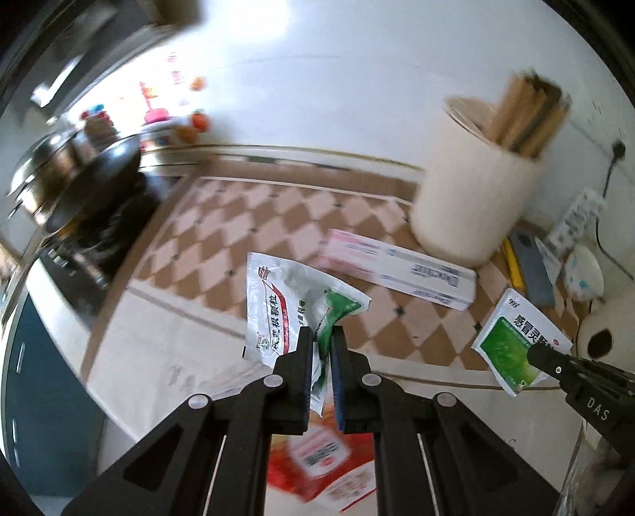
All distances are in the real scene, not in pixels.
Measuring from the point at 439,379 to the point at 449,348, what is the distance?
1.66 inches

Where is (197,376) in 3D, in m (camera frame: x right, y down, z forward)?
(-0.149, 0.137, 0.253)

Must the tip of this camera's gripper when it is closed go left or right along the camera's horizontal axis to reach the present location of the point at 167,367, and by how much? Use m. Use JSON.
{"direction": "left", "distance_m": 0.200}

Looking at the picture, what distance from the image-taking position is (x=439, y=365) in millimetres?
247

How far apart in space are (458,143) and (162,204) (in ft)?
1.77

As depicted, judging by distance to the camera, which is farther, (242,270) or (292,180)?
(292,180)

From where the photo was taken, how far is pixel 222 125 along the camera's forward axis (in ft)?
1.38

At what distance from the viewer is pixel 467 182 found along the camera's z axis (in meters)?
0.22

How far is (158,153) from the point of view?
513mm

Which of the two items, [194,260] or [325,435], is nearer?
[325,435]

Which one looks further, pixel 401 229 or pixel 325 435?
pixel 401 229

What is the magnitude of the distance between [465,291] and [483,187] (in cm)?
13.1

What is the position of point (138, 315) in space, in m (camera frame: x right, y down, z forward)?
(-0.283, 0.076, 0.299)

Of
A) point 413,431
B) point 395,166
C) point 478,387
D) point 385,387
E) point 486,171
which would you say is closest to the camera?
point 413,431

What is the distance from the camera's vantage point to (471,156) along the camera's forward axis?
0.19 metres

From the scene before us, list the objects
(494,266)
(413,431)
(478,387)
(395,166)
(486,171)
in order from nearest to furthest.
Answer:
(413,431) → (486,171) → (478,387) → (494,266) → (395,166)

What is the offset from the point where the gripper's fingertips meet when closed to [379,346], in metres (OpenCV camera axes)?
(0.074, 0.059, 0.136)

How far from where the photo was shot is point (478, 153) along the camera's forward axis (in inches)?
7.22

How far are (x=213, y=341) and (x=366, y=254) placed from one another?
227mm

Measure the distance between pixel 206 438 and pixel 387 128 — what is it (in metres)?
0.43

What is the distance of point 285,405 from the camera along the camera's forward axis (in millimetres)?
70

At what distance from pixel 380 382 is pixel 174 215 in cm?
47.6

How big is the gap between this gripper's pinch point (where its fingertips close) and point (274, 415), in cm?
6.8

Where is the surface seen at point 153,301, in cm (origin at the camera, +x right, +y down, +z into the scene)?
(-25.6, 5.3, 31.2)

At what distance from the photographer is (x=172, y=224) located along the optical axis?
39.8 cm

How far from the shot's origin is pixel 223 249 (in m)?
0.36

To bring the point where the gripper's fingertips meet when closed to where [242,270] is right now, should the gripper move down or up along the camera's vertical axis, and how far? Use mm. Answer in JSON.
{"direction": "up", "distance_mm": 31}
